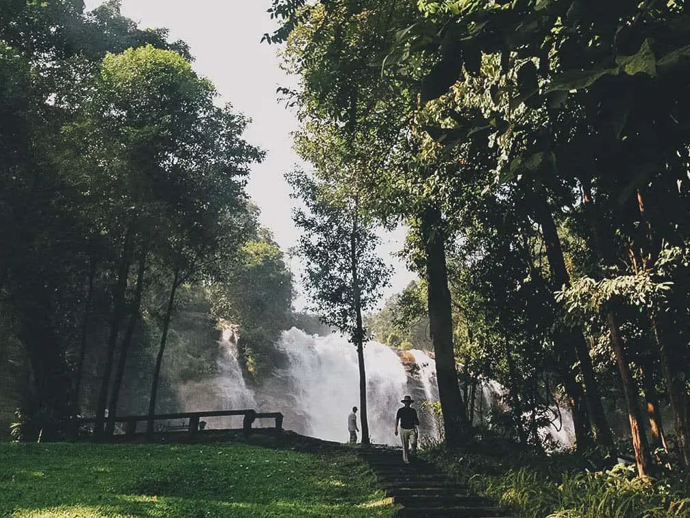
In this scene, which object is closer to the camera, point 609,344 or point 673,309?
point 673,309

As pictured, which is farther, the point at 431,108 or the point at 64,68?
the point at 64,68

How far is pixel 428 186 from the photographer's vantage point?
410 inches

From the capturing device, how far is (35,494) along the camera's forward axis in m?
8.31

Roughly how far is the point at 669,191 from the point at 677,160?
0.30 metres

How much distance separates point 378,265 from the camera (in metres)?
23.1

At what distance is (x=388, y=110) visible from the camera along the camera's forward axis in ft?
42.1

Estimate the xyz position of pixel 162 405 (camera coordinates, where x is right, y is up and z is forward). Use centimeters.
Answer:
(-1185, -951, 3512)

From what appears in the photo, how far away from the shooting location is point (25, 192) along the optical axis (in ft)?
58.2

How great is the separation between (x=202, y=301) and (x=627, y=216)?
46.8 meters

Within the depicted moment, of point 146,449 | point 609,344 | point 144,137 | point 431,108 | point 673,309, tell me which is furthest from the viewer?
point 144,137

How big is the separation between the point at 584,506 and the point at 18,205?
58.8 ft

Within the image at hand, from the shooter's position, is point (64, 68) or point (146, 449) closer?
point (146, 449)

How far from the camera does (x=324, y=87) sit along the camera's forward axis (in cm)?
1030

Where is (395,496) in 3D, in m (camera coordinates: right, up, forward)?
(0.86, -4.02, 9.11)

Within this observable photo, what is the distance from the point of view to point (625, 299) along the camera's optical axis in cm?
793

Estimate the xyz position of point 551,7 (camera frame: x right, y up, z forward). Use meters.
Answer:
(0.77, 0.94, 2.01)

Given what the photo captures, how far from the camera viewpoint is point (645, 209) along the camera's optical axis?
10.3 ft

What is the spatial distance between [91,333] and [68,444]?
44.9 ft

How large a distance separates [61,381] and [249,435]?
6.87 metres

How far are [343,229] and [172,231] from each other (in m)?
7.05

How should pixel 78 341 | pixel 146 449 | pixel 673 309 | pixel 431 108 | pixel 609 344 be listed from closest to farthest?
1. pixel 673 309
2. pixel 431 108
3. pixel 609 344
4. pixel 146 449
5. pixel 78 341

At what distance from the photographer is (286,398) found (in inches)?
1513
